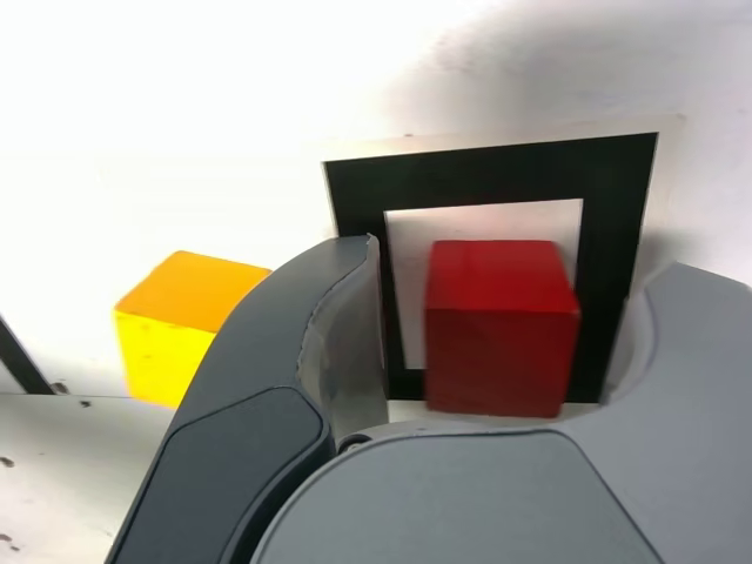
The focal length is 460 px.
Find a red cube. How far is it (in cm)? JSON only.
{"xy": [499, 324], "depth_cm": 12.1}
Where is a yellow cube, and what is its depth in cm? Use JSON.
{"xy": [176, 316], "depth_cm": 14.7}
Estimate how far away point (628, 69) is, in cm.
11.9
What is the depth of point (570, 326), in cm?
11.8
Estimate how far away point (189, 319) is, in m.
0.147
